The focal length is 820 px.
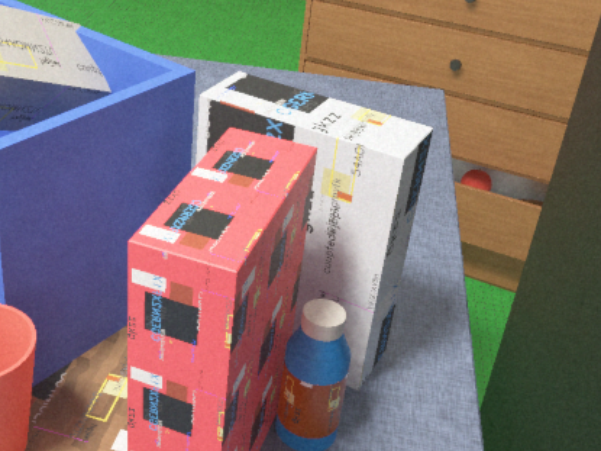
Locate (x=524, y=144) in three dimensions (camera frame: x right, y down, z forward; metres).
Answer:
(0.523, -0.194, 2.013)

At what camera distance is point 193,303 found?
0.44 meters

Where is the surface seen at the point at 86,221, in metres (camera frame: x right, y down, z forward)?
(-0.164, -0.003, 0.611)

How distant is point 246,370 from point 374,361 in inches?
8.76

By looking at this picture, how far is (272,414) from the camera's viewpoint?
0.64 meters

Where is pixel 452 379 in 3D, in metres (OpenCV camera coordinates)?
(0.124, 0.127, 0.713)

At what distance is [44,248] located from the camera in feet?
1.92

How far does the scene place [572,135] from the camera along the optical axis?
121.7 centimetres

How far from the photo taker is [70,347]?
2.159 feet

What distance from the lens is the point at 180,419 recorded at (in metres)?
0.49

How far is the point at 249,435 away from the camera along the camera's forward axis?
566 millimetres

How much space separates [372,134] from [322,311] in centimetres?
13.1

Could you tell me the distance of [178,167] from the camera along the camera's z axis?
0.68m

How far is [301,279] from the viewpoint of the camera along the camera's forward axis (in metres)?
0.66
